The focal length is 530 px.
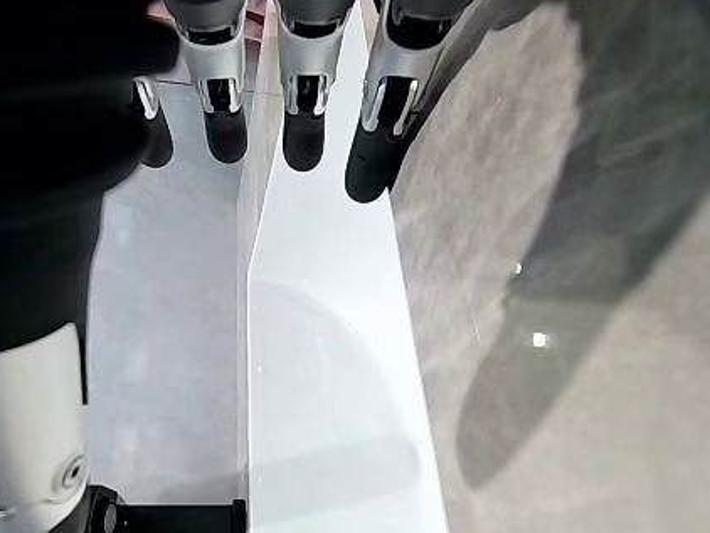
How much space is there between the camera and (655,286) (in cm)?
6.8

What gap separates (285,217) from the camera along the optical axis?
397mm

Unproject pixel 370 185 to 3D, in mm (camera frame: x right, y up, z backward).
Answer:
(4, 22, -153)

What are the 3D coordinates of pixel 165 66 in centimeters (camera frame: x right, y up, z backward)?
(-2.2, 2.3, -6.2)

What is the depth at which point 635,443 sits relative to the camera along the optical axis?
2.64 inches

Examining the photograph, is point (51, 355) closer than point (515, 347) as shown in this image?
Yes

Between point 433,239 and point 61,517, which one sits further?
point 433,239

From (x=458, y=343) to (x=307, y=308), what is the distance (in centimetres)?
35.5

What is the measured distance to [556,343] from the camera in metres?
0.082

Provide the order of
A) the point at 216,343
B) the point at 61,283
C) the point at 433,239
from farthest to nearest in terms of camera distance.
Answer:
the point at 216,343 > the point at 433,239 > the point at 61,283

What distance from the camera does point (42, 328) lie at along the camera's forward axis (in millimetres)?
59

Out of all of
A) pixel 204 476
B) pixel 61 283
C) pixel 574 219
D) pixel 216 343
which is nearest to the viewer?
pixel 61 283

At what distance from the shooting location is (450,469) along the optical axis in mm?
106

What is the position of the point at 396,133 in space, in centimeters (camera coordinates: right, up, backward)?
(1.0, 3.4, -14.6)

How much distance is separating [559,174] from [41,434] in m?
0.083

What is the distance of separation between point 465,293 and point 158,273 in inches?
20.62

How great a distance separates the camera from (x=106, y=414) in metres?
0.473

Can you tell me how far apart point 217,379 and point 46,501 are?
0.474m

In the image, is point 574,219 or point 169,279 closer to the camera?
point 574,219

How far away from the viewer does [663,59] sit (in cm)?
7.5

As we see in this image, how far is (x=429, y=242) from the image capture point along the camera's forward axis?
130 millimetres

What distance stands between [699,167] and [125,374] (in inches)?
20.59

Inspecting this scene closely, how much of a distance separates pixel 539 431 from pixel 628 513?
0.054 ft
